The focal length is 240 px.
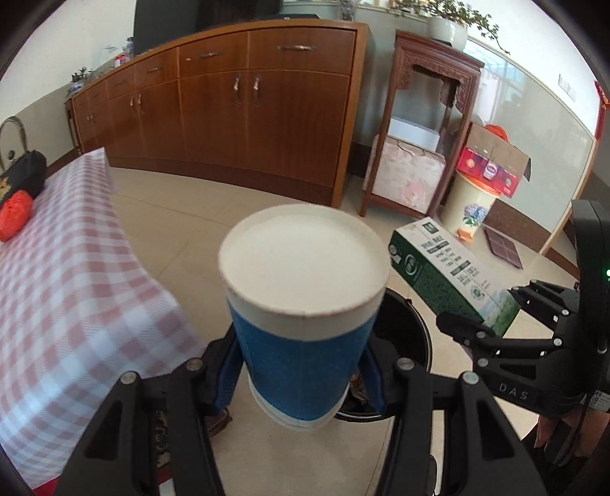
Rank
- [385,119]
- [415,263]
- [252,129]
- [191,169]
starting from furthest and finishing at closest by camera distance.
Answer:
[191,169], [252,129], [385,119], [415,263]

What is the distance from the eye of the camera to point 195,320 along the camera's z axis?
1.898 ft

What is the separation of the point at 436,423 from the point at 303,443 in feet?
1.131

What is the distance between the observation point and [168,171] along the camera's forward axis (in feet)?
3.722

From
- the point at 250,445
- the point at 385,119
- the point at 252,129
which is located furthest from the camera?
the point at 252,129

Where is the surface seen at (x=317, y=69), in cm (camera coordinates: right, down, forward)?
(6.4, -63.0, 57.8)

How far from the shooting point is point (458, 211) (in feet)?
2.865

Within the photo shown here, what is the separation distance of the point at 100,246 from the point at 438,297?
283 mm

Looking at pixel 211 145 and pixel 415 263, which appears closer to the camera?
pixel 415 263

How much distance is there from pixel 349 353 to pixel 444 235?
16.0 cm

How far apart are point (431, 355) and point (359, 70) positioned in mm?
789

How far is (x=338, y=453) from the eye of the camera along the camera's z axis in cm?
37.6

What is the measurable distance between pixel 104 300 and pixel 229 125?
0.945 m

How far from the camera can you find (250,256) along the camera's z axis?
0.231 feet

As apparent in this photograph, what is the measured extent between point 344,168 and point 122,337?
85.0 centimetres

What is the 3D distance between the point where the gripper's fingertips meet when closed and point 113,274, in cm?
14.0

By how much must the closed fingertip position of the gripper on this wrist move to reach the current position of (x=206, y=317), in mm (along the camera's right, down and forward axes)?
(-252, 122, 459)

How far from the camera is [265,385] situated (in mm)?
88

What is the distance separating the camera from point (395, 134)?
2.708 feet

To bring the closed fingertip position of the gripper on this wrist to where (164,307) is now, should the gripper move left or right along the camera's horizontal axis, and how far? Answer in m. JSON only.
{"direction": "left", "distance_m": 0.077}

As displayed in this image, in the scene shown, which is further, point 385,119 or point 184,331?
point 385,119

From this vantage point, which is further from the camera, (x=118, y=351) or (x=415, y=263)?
(x=415, y=263)

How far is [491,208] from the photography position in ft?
3.246

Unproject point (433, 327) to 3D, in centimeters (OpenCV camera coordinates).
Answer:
(41.5, 20.7, 61.0)

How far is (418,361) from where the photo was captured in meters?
0.327

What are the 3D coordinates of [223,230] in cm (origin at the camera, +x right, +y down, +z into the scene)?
(-28.1, -11.1, 83.7)

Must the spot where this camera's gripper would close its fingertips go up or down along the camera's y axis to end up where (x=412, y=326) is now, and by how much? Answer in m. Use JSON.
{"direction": "down", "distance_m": 0.083}
